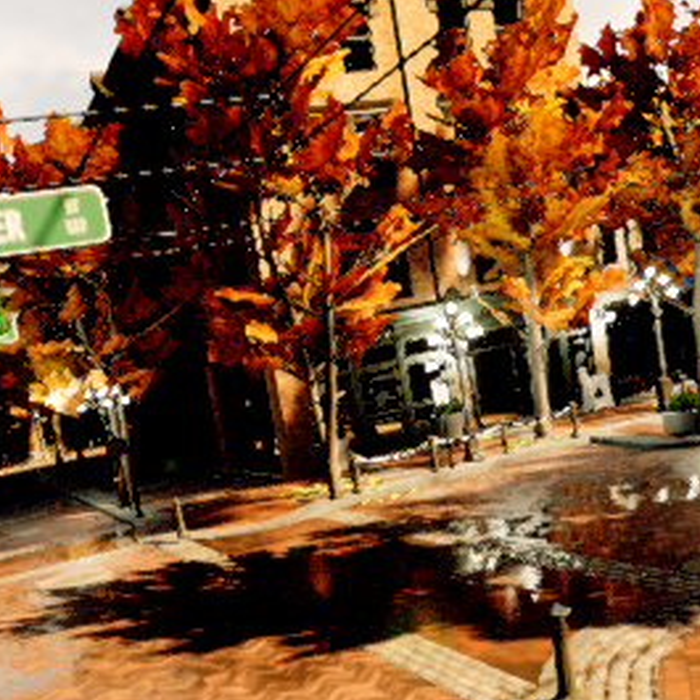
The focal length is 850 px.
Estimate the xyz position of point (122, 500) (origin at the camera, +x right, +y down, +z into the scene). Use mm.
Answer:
(-6405, 4256, 22718)

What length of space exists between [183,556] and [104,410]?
336 inches

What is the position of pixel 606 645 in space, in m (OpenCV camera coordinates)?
(2.39, 2.85, 8.08)

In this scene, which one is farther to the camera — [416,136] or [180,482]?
[180,482]

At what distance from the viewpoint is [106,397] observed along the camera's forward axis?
2297 cm

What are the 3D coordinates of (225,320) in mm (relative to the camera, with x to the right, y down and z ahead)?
(-2983, -564, 19907)

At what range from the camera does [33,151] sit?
70.8 ft

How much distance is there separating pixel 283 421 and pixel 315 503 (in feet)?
14.5

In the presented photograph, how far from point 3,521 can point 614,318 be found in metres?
19.8

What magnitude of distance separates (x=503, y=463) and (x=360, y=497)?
3.73m

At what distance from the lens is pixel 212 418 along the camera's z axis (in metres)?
28.6

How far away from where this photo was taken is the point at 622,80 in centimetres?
2507

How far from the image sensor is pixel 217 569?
13927mm

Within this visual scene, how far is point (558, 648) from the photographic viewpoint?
679 cm

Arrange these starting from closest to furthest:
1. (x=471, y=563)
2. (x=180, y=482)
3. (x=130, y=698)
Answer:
(x=130, y=698) < (x=471, y=563) < (x=180, y=482)

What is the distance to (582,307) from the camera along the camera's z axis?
2079 cm

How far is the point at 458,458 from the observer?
21473mm

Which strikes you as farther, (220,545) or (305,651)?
(220,545)

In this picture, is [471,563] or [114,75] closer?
[471,563]

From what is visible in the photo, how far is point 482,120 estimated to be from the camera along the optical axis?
70.3 ft

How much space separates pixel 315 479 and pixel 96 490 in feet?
34.8

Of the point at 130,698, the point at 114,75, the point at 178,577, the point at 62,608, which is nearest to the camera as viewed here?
the point at 130,698

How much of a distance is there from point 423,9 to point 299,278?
8.91 metres
